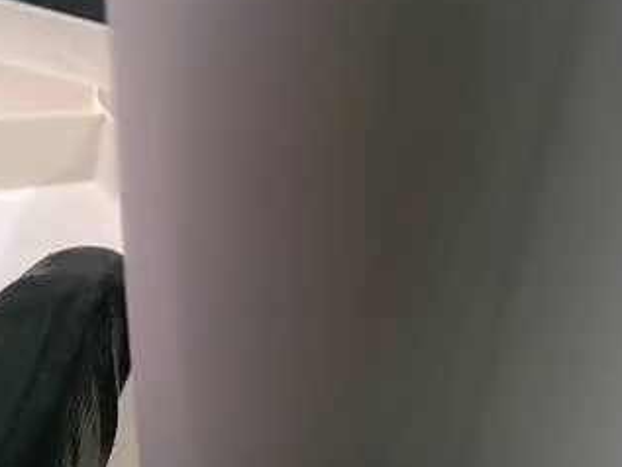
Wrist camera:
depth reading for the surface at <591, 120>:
2.0 in.
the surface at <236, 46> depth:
2.1 in.
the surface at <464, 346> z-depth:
2.3 in.
